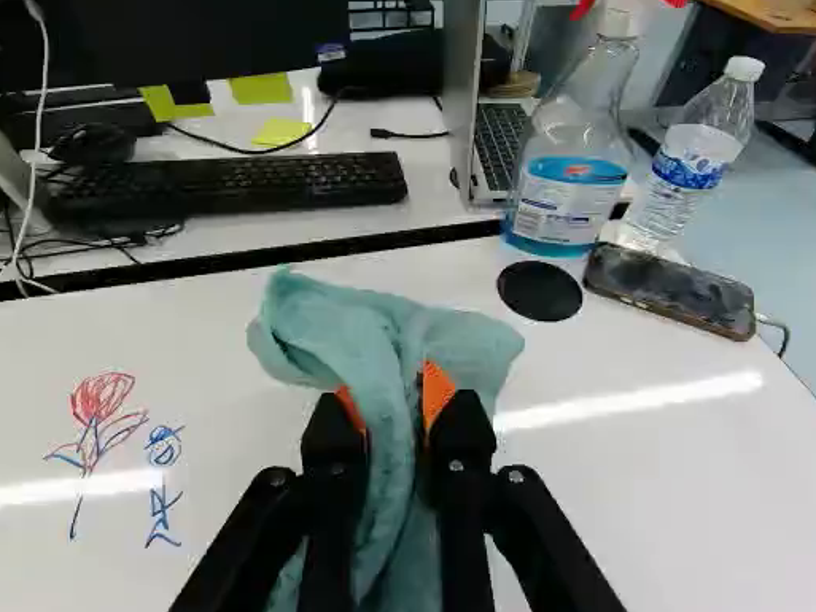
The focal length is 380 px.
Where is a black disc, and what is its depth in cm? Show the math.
Position in the image: (540, 291)
Edge pixels: (498, 291), (581, 291)
Size in pixels = 581 − 498 = 83 px
Physical size ≈ 9.0 cm
Depth = focal length × physical size / size in pixels = 380 × 9.0 / 83 = 41.2 cm
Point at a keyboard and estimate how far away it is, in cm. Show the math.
Position in the image: (228, 186)
Edge pixels: (54, 196), (403, 175)
Size in pixels = √((403 − 54)² + (196 − 175)²) = 350 px
Physical size ≈ 43.9 cm
Depth = focal length × physical size / size in pixels = 380 × 43.9 / 350 = 47.7 cm
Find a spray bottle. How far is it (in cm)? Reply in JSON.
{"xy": [570, 158], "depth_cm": 36.0}
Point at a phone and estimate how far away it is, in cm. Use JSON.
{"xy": [670, 291], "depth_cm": 39.8}
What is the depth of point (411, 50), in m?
0.701
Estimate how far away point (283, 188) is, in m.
0.486
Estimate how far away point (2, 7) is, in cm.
35.3
